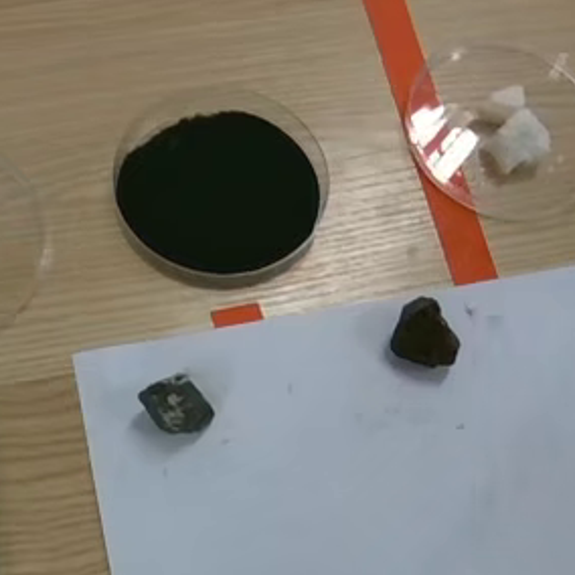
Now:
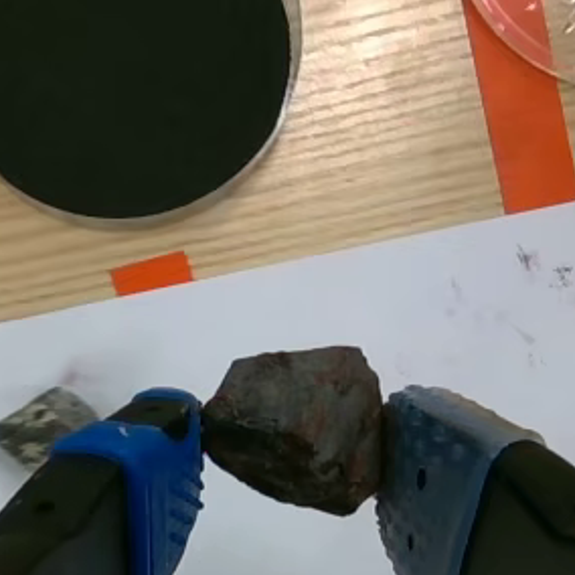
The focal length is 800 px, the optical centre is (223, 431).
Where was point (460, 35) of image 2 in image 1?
[418, 188]
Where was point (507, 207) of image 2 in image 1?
[455, 282]
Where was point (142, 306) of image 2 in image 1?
[231, 334]
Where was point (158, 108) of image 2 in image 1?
[241, 220]
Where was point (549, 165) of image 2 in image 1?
[478, 259]
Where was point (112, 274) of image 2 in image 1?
[211, 314]
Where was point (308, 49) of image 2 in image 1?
[330, 192]
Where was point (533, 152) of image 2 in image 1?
[467, 252]
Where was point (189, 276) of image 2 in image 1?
[261, 316]
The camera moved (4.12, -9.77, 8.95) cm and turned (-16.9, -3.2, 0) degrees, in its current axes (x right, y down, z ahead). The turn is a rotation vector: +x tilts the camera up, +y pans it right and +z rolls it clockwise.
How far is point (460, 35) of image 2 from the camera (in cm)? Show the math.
Match in image 1: (418, 188)
Lens distortion: small
Corrected for the turn = (418, 188) rotated by (16.9, 3.2, 0) degrees = (500, -112)
Parallax in y = -112 - 35 = -147 px
Pixels from centre = -112 - 431 = -543 px
Depth = (focal length * move down - pixels from centre * move ahead) / parallax = (800 * (-9.77) - (-543) * 8.95) / (-147) = (-7816 - (-4859.85)) / (-147) = -2956.15 / (-147) = 20.1 cm
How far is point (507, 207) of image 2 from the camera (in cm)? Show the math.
Match in image 1: (455, 282)
Lens distortion: small
Corrected for the turn = (455, 282) rotated by (16.9, 3.2, 0) degrees = (533, 10)
Parallax in y = 10 - 207 = -197 px
Pixels from centre = 10 - 431 = -421 px
Depth = (focal length * move down - pixels from centre * move ahead) / parallax = (800 * (-9.77) - (-421) * 8.95) / (-197) = (-7816 - (-3767.95)) / (-197) = -4048.05 / (-197) = 20.5 cm
